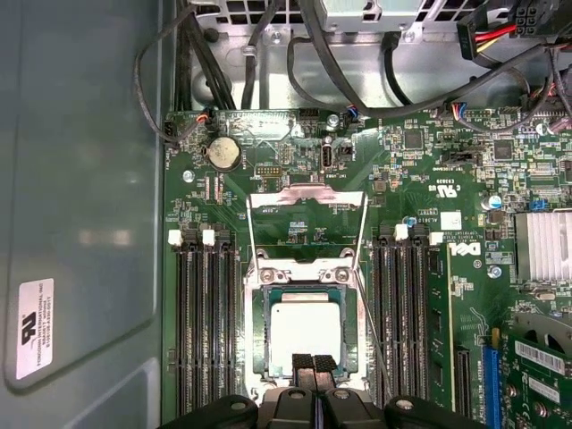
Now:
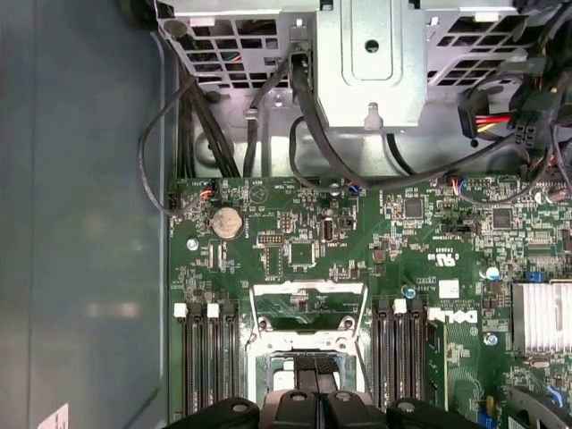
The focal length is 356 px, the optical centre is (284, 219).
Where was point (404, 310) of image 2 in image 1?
[405, 236]
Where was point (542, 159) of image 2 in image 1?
[542, 89]
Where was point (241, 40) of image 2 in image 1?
out of view
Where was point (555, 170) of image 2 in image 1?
[556, 99]
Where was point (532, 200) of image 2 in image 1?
[533, 131]
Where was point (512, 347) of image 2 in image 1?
[517, 279]
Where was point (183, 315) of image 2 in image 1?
[178, 243]
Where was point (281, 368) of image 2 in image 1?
[279, 300]
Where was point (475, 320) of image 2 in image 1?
[478, 252]
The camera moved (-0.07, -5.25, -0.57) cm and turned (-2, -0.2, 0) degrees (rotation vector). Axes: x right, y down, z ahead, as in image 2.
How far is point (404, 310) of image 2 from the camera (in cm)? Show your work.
Match in image 1: (405, 236)
Lens distortion: small
Corrected for the turn = (405, 236) rotated by (2, 0.2, 0) degrees = (406, 224)
Parallax in y = 224 - 310 = -86 px
Pixels from centre = 224 - 219 = 5 px
Depth = (focal length * move down - pixels from centre * move ahead) / parallax = (356 * (-5.25) - 5 * (-0.57)) / (-86) = (-1869 - (-2.85)) / (-86) = -1866.15 / (-86) = 21.7 cm
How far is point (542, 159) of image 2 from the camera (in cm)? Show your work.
Match in image 1: (542, 89)
Lens distortion: small
Corrected for the turn = (542, 89) rotated by (2, 0.2, 0) degrees = (547, 74)
Parallax in y = 74 - 159 = -85 px
Pixels from centre = 74 - 219 = -145 px
Depth = (focal length * move down - pixels from centre * move ahead) / parallax = (356 * (-5.25) - (-145) * (-0.57)) / (-85) = (-1869 - 82.65) / (-85) = -1951.65 / (-85) = 23.0 cm
